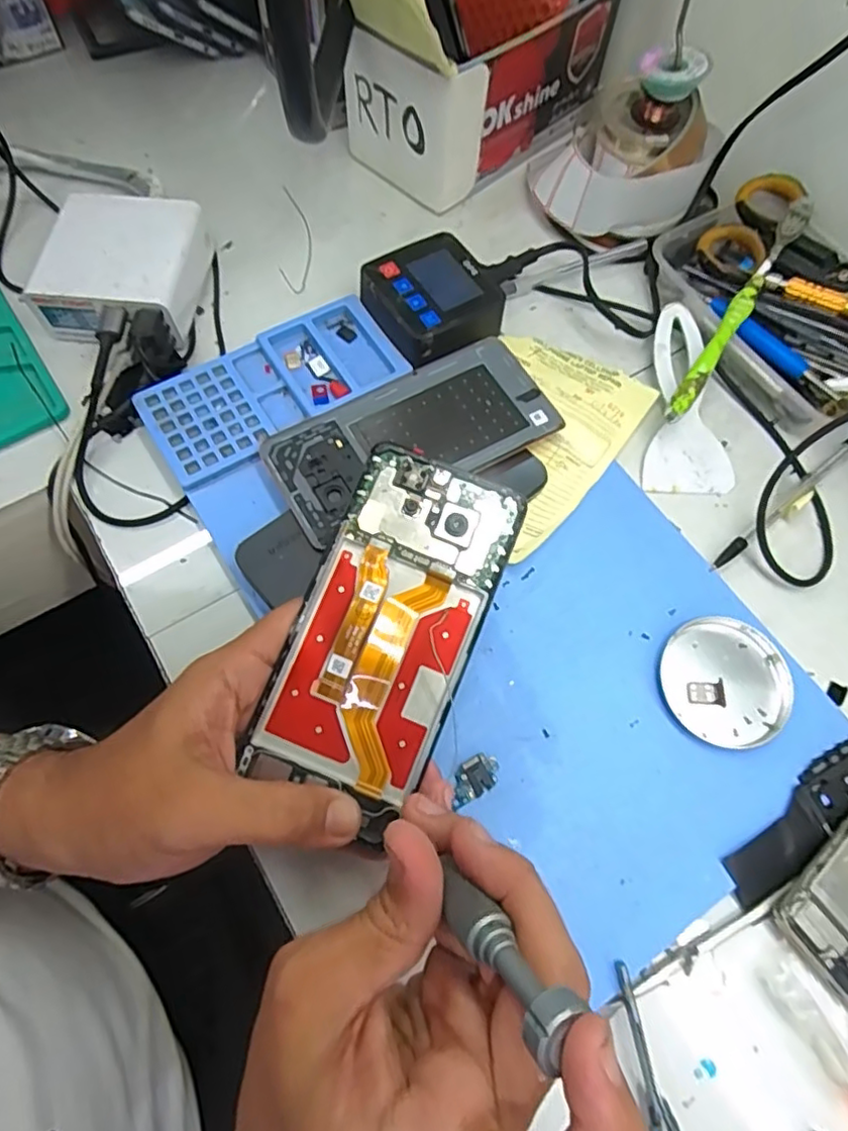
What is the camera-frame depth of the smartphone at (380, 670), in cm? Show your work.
Opposite edges: (508, 490), (359, 842)
Physical size across the view ≈ 16.5 cm
Size in the image = √((508 - 359)² + (842 - 490)²) = 382 px
Focal length ≈ 620 px
Distance from the camera = focal length × physical size / size in the image = 620 × 16.5 / 382 = 26.8 cm
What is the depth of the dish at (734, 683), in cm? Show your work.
Opposite edges: (659, 684), (794, 684)
Physical size across the view ≈ 6.9 cm
Size in the image = 794 - 659 = 135 px
Distance from the camera = focal length × physical size / size in the image = 620 × 6.9 / 135 = 31.7 cm
